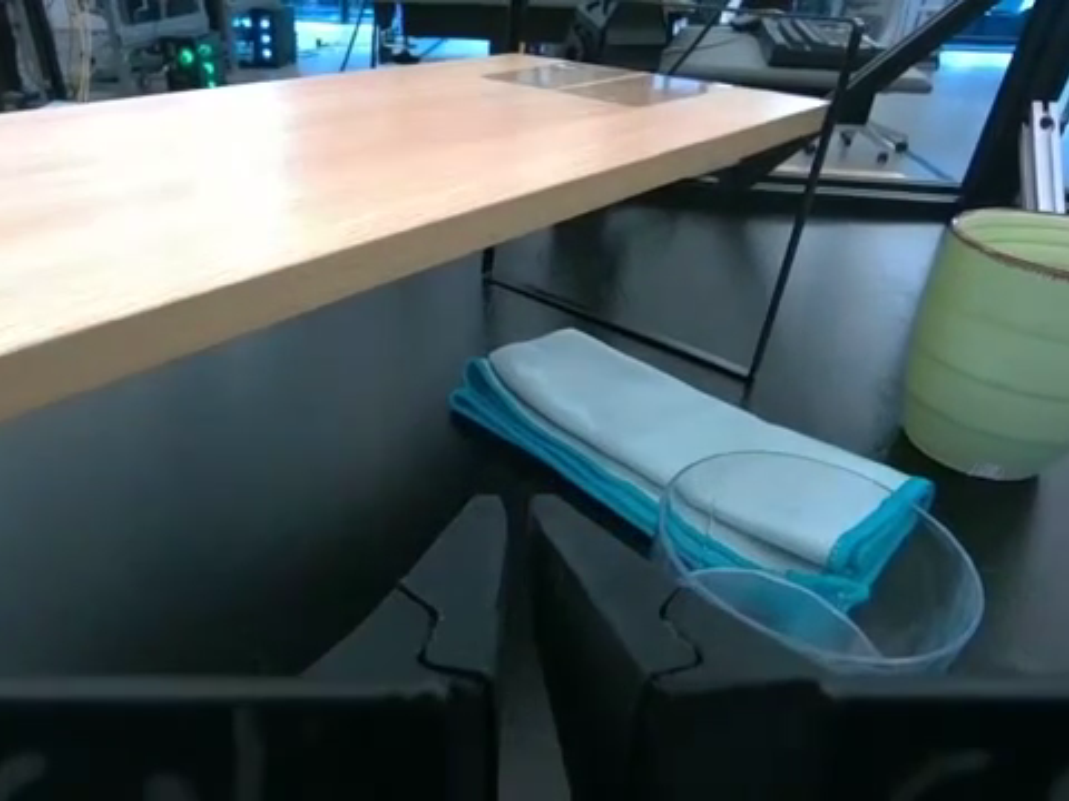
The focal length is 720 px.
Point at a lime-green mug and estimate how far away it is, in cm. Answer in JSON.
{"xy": [1023, 334], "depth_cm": 29.3}
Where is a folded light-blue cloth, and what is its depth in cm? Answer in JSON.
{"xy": [669, 446], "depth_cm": 32.7}
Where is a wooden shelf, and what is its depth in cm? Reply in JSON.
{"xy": [179, 201], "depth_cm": 18.7}
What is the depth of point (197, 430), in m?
0.357
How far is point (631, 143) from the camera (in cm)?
25.3
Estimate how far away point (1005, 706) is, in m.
0.035
